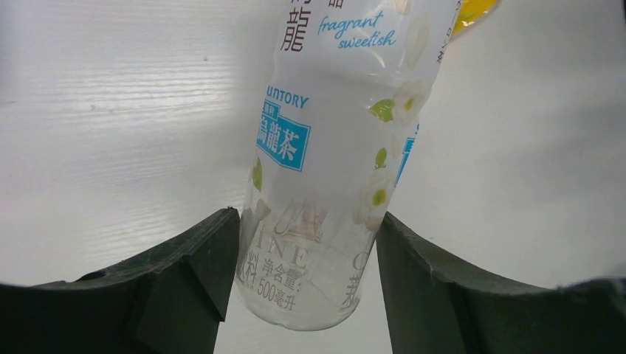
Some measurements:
### Tell me how far it is between pixel (29, 274) and the pale tea bottle at pixel (324, 140). Give it in millimeters. Tell me briefly.
It comes to 277 millimeters.

### Which is farther away in this picture, pixel (402, 262) or pixel (119, 29)? Tell me briefly.
I'd go with pixel (119, 29).

### Pixel (207, 285) and pixel (542, 68): which one is nearer to the camera? Tell me briefly.
Should be pixel (207, 285).

